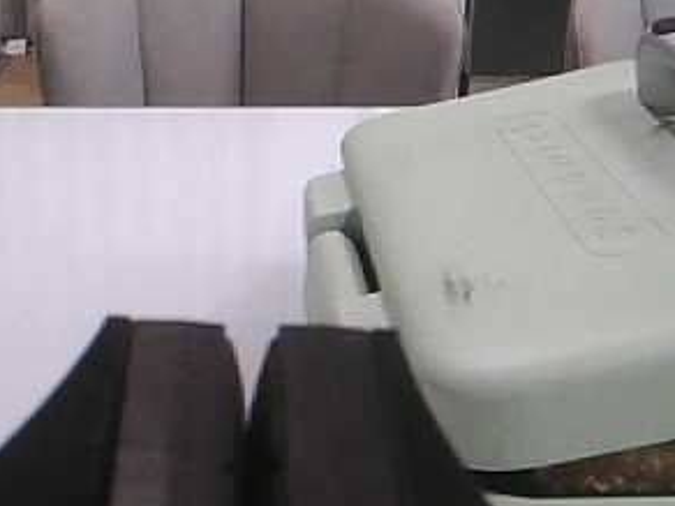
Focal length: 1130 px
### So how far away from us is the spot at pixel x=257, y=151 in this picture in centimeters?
83.8 cm.

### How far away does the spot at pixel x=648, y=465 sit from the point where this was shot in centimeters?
36.1 cm.

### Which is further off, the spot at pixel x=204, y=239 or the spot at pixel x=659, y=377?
The spot at pixel x=204, y=239.

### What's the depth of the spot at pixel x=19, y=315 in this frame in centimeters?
58.7 cm.

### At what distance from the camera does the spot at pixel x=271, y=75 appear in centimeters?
138.6 cm.

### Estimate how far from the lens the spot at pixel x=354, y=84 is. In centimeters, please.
135.1 cm.

